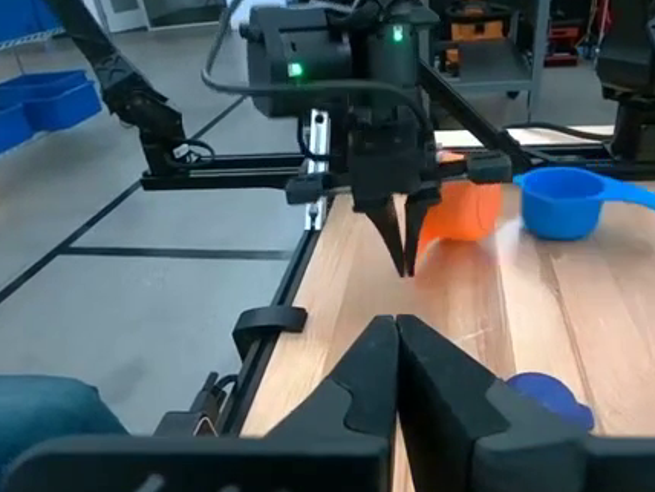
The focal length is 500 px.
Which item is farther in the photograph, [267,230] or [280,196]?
[280,196]

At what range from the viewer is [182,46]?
5.395 m

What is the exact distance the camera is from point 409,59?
0.353m

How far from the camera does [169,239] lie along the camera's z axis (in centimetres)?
232.5

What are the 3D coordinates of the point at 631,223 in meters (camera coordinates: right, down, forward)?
(0.303, -0.023, 0.481)

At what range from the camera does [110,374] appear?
159.1 centimetres

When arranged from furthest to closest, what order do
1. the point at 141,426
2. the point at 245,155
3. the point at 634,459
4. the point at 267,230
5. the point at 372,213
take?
the point at 267,230
the point at 141,426
the point at 245,155
the point at 372,213
the point at 634,459

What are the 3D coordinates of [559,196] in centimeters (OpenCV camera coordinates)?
(23.1, -4.9, 48.5)

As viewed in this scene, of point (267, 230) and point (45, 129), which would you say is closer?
point (267, 230)

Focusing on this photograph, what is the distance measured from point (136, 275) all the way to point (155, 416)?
0.825m

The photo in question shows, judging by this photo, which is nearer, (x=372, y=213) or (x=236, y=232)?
(x=372, y=213)

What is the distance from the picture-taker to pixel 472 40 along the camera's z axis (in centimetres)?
335.1

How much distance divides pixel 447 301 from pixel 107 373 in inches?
58.08

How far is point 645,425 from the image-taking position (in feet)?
0.963

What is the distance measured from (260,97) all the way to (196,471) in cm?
33.3

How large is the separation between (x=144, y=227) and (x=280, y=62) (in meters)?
2.308

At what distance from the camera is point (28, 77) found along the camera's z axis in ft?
11.189

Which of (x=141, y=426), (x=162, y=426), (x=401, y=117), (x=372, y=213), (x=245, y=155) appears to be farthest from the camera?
(x=141, y=426)

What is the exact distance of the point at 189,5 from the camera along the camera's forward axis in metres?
5.704

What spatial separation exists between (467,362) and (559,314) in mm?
346

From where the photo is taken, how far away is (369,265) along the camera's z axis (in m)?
0.478

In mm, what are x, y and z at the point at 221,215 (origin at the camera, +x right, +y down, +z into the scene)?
(-524, -151, 2473)

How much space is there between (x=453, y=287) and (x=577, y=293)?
0.332 ft
